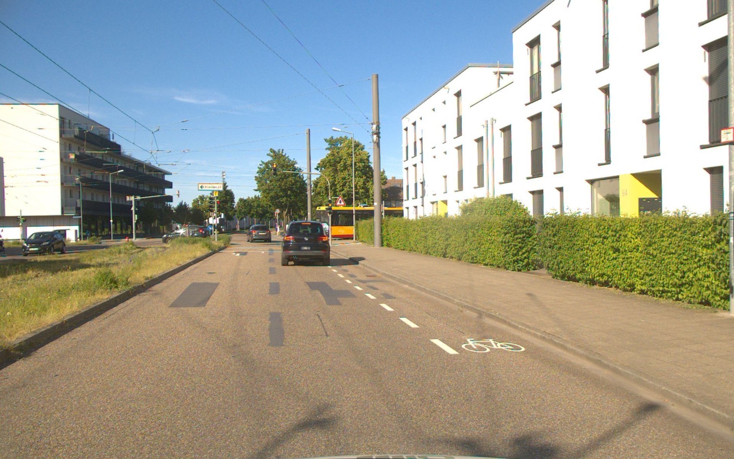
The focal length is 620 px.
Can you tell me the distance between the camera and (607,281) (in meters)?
13.5

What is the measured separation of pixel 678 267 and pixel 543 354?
463 centimetres

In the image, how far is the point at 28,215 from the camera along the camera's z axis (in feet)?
252

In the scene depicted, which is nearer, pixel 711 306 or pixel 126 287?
pixel 711 306

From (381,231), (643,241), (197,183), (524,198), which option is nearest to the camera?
(643,241)

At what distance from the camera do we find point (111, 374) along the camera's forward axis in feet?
20.5

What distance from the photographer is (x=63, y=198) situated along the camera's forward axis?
77678 mm

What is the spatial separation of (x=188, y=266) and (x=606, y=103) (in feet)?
49.8

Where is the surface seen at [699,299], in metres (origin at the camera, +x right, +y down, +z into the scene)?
(5.54, 1.19, 10.46)

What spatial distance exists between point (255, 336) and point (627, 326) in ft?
16.6

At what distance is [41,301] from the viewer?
33.8 feet

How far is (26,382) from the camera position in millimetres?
5962

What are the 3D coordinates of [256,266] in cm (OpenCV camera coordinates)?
(-422, 138, 2239)

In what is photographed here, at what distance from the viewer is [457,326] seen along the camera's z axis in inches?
367

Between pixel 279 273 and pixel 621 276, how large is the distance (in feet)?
33.9

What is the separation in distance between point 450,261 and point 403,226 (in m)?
10.2

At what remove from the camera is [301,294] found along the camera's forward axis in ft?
44.4

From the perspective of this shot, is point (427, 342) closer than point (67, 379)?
No

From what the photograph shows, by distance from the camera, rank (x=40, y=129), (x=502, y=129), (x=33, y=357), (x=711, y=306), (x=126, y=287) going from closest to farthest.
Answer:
(x=33, y=357), (x=711, y=306), (x=126, y=287), (x=502, y=129), (x=40, y=129)

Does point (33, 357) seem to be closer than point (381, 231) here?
Yes

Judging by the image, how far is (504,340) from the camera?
8.14 metres

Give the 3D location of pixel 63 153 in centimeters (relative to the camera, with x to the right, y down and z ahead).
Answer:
(-3929, -875, 7840)

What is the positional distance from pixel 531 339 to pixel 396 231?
25.5 metres
